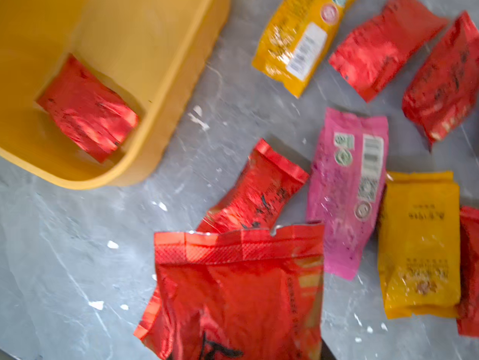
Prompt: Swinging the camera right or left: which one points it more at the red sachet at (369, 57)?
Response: right

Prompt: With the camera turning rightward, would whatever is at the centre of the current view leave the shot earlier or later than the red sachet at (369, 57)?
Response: earlier

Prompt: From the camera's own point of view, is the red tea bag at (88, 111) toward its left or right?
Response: left

